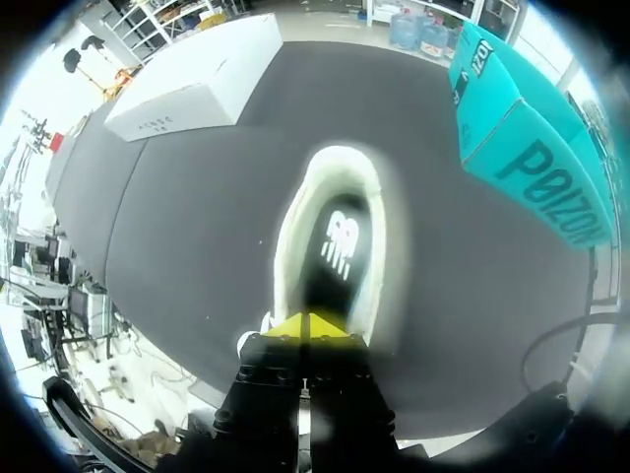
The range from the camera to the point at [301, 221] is 16.8 cm.
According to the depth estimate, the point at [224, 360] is 22.8 cm from the camera.
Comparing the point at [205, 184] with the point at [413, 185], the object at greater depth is the point at [205, 184].
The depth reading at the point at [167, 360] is 101.5 cm.
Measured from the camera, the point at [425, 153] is 23.6 cm away.
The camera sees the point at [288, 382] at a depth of 6.2 cm.
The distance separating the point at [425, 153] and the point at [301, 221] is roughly 20.7 cm.
